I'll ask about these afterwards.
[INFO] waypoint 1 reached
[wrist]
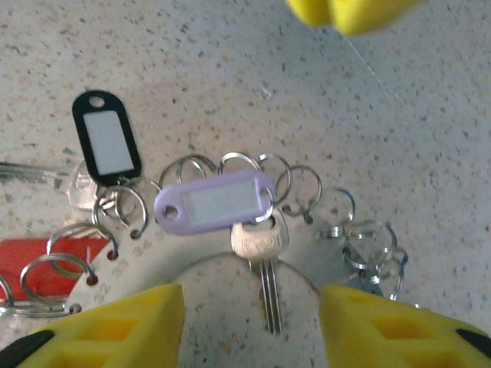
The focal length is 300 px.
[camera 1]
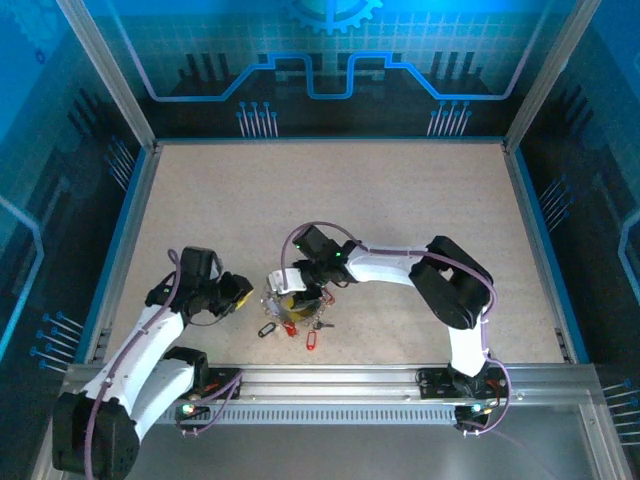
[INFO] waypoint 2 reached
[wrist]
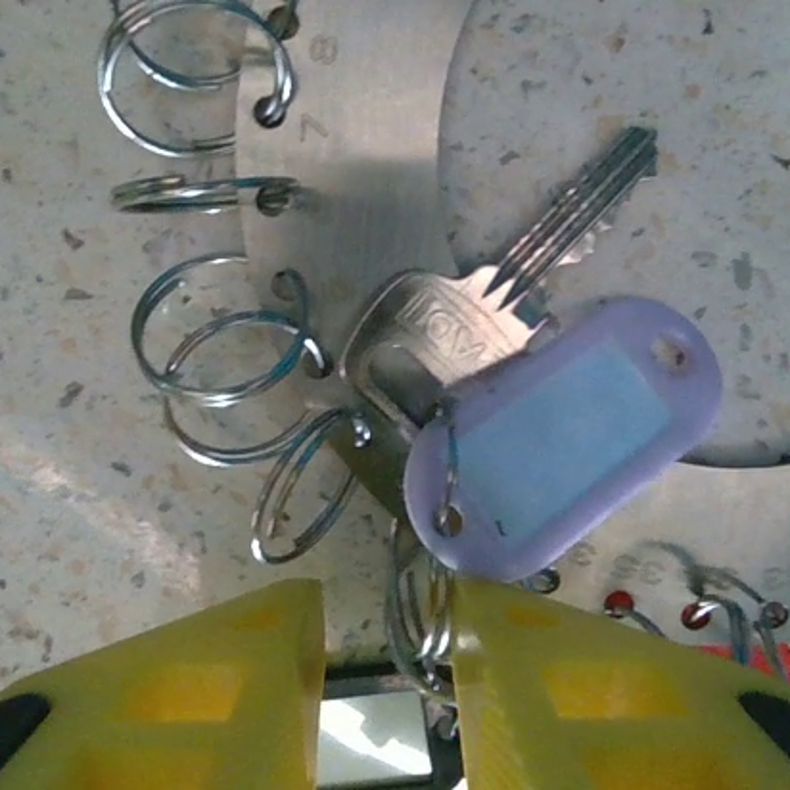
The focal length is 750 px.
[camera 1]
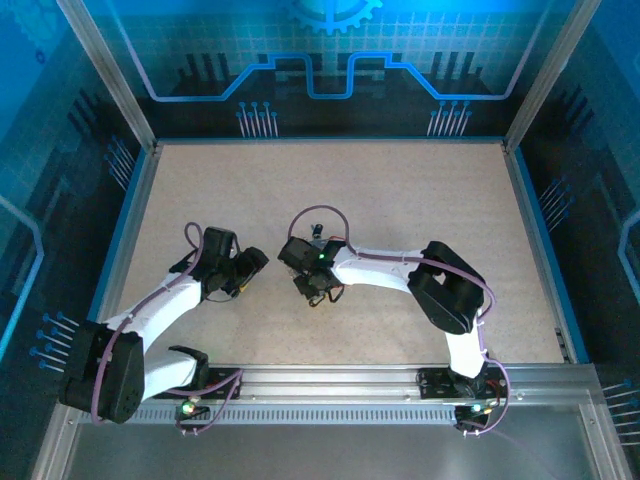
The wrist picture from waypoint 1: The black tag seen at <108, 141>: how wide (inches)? About 0.9 inches.
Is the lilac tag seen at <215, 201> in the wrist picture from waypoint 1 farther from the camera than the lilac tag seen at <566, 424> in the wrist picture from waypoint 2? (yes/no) Yes.
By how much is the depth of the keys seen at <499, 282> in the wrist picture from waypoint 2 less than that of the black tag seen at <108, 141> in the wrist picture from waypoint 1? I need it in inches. 1.2 inches.
